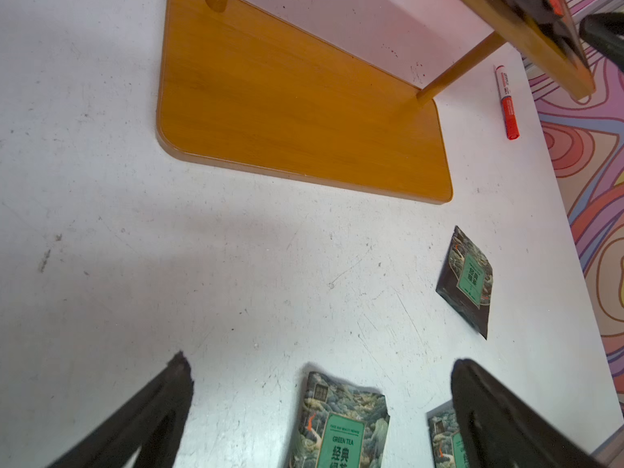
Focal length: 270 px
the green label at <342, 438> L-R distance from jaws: right: 1.4 cm
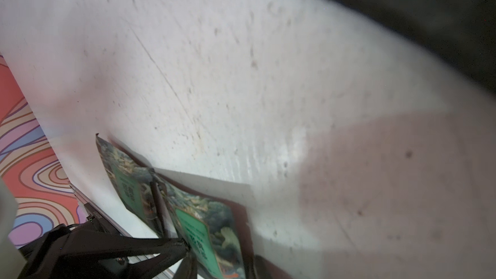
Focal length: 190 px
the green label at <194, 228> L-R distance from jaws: left: 2.1 cm
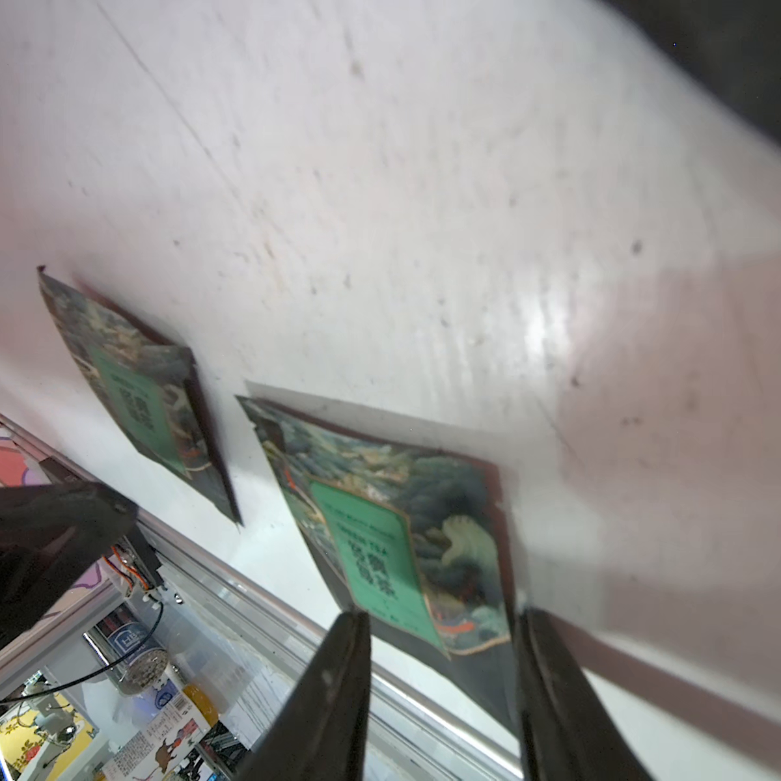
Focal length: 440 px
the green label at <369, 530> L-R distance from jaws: left: 2.2 cm
